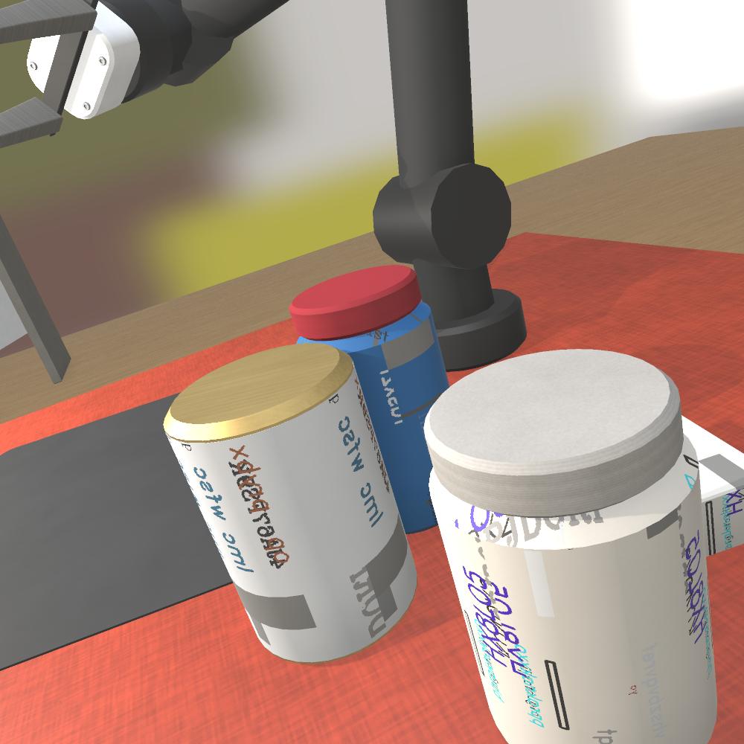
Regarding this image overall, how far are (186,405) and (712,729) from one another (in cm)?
19.4

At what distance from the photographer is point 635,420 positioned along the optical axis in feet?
0.444

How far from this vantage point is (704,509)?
0.742 ft

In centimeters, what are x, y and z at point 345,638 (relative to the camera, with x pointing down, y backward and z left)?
(10.1, -23.0, 1.0)

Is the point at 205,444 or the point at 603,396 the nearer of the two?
the point at 603,396

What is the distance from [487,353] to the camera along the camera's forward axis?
1.461 feet

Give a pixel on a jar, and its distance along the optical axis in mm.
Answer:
[577,547], 133 mm

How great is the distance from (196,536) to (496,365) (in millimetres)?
234

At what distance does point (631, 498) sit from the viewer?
5.33 inches

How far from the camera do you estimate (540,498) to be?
0.133 metres

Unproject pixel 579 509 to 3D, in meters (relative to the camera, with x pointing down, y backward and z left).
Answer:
(0.030, -0.132, -0.045)

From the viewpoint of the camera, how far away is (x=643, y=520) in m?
0.133

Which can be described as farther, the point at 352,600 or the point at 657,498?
the point at 352,600

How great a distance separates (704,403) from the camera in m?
0.331

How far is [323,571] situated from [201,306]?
4.062 m

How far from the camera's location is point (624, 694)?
0.489 ft

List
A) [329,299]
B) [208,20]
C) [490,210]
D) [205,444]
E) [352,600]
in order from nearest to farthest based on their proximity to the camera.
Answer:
1. [205,444]
2. [352,600]
3. [329,299]
4. [490,210]
5. [208,20]

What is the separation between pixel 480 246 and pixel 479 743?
0.318 meters
